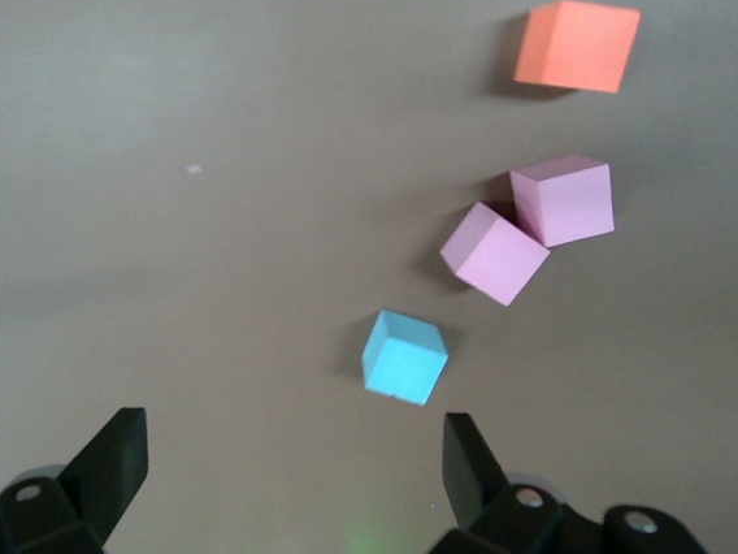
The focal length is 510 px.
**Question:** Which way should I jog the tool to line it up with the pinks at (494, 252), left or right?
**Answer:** Easy: right.

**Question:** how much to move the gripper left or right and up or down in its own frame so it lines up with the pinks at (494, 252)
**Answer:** Shift 0.155 m to the right and 0.033 m up.

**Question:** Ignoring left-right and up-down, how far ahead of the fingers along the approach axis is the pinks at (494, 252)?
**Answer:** Close to 0.278 m.

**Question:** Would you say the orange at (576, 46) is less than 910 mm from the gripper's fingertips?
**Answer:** yes

